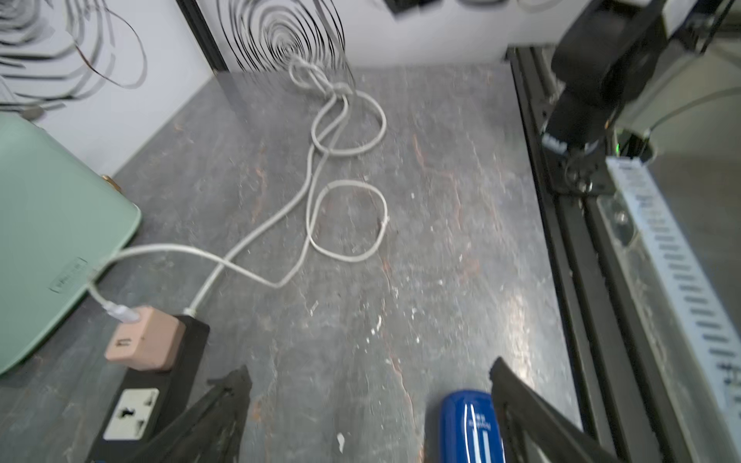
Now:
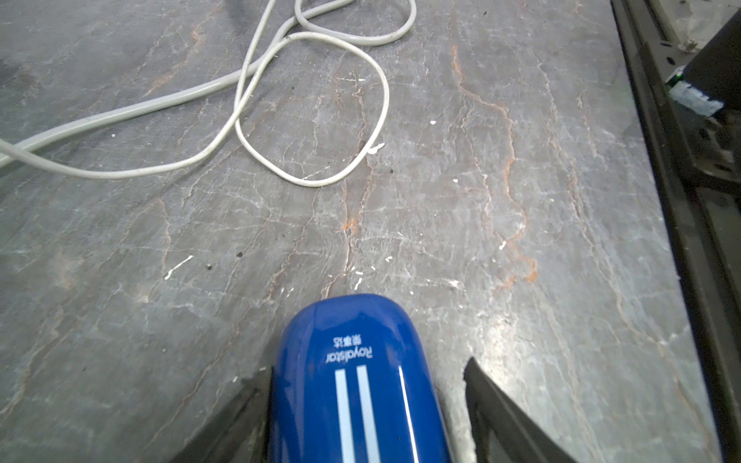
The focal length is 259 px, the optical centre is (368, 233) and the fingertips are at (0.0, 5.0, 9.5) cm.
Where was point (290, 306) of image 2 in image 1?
[370, 312]
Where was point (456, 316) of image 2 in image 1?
[444, 297]
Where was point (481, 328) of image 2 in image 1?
[456, 299]
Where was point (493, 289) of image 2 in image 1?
[459, 280]
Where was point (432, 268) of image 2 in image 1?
[429, 278]
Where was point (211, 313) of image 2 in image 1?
[337, 323]
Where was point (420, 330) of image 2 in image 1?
[429, 308]
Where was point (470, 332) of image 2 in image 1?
[452, 302]
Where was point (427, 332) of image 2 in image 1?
[432, 307]
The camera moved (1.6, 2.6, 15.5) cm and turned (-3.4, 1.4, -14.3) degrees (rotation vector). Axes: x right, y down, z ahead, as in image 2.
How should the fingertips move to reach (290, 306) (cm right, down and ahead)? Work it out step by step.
In image 1: (370, 312)
Lens distortion: small, but non-square pixels can throw off triangulation
Estimated depth ~ 12.5 cm
Right of the camera ~ -3.7 cm
Down from the camera ~ 3.3 cm
Offset = (right, down, depth) - fingertips = (-3.7, 3.3, 12.5) - (0.0, 5.0, 9.5) = (-3.7, -1.7, 3.0) cm
Between the fingers? no
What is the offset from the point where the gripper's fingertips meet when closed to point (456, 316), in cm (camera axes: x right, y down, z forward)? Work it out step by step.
In image 1: (444, 297)
Lens distortion: small, but non-square pixels can throw off triangulation
Estimated depth ~ 12.5 cm
Right of the camera ~ 4.3 cm
Down from the camera ~ 3.7 cm
Offset = (right, down, depth) - fingertips = (4.3, 3.7, 12.5) - (0.0, 5.0, 9.5) = (4.3, -1.3, 3.0) cm
Between the fingers? no
